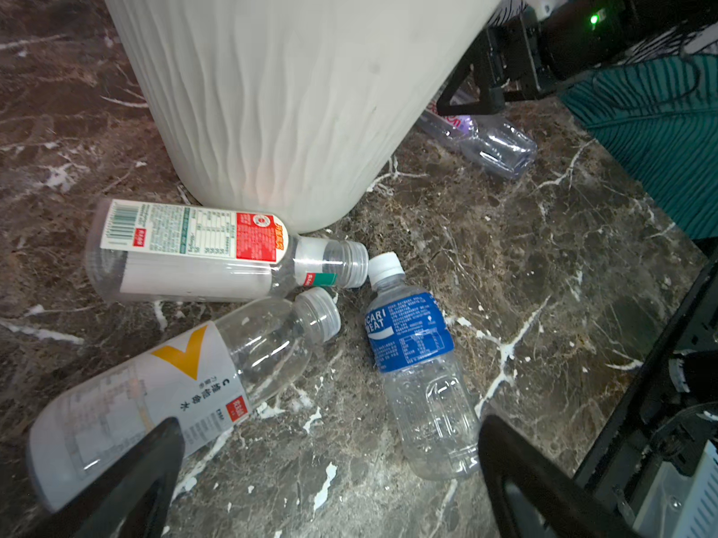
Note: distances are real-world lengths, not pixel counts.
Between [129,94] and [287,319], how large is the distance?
286mm

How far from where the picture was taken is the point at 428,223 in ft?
1.182

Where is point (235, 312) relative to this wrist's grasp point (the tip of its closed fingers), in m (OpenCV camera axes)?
(-0.077, -0.019, 0.113)

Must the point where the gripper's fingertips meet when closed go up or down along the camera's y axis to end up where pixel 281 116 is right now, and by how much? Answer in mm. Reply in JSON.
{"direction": "up", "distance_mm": 123}

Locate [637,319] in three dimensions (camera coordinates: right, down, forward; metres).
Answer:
(0.343, 0.059, 0.417)

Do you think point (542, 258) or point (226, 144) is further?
point (542, 258)

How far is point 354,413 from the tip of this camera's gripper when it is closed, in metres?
0.178

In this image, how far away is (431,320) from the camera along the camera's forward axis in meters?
0.241

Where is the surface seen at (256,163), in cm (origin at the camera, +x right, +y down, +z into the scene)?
(-6.8, -6.4, 18.9)

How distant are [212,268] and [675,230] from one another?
26.17 inches

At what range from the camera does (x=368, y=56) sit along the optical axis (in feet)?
0.430

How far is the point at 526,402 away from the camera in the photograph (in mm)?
321

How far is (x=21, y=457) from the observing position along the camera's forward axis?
0.177m

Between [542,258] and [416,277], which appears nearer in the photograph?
[416,277]

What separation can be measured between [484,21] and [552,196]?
0.356 meters

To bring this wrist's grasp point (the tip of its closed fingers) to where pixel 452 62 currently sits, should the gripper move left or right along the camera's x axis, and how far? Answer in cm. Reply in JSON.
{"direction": "right", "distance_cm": 6.3}

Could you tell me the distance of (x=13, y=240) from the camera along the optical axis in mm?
212

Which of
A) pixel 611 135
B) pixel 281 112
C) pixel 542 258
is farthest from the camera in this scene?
pixel 611 135

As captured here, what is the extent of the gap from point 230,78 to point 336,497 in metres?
0.270

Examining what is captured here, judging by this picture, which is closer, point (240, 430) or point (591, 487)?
point (240, 430)

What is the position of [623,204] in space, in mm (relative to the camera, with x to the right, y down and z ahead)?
(394, -92, 498)

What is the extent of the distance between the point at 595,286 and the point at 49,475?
0.529 meters

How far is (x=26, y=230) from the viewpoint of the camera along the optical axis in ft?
0.712

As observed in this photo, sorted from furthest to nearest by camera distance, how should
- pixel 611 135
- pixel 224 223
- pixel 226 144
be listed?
pixel 611 135 > pixel 224 223 > pixel 226 144

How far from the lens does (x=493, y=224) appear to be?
395 millimetres

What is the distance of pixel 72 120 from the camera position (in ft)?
0.849

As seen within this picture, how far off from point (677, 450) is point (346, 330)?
0.355m
